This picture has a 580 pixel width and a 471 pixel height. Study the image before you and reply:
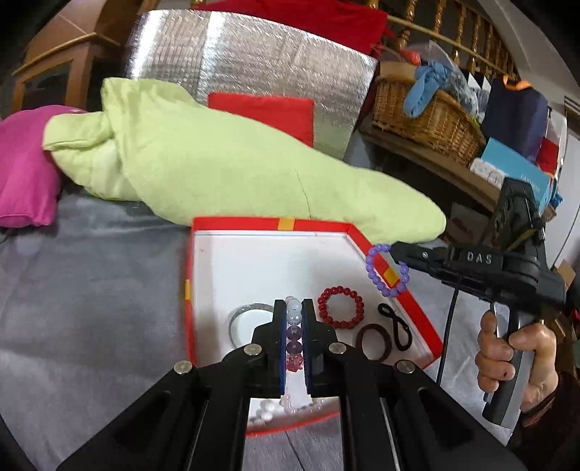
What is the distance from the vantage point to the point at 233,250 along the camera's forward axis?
293mm

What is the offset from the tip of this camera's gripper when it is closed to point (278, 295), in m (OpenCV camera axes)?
(-0.013, 0.018, 0.121)

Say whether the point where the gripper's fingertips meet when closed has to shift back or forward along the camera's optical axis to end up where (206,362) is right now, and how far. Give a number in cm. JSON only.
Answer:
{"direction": "forward", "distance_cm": 3.8}

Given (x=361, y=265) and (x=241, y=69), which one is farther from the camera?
(x=241, y=69)

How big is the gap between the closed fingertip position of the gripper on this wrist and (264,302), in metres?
0.12

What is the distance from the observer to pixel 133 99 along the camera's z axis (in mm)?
225

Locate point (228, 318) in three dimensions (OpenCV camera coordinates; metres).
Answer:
(-0.062, 0.070, 0.212)

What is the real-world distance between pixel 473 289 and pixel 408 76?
73.2cm

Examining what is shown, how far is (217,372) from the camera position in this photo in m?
0.07

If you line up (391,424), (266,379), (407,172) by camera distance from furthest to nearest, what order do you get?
(407,172), (266,379), (391,424)

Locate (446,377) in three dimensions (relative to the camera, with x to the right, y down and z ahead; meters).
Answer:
(0.202, 0.166, 0.198)

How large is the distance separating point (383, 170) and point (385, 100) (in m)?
0.46

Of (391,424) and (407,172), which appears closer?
(391,424)

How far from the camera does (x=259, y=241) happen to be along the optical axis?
12.55 inches

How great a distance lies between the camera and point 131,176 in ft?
0.71

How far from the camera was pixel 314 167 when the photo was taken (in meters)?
0.34

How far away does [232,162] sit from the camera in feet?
0.89

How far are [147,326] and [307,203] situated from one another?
27.6 centimetres

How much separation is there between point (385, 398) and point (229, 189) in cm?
28.4

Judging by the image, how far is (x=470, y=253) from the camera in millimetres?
125

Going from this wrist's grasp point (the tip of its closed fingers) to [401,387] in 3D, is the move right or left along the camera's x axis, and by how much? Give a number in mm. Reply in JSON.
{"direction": "right", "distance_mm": 37}

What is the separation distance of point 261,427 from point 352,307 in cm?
17.5

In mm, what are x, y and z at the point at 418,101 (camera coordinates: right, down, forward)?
(390, -447, 480)

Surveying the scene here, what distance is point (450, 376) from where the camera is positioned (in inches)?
7.87

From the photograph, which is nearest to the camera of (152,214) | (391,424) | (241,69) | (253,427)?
(391,424)

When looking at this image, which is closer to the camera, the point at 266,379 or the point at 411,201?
the point at 266,379

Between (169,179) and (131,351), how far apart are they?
20.4 centimetres
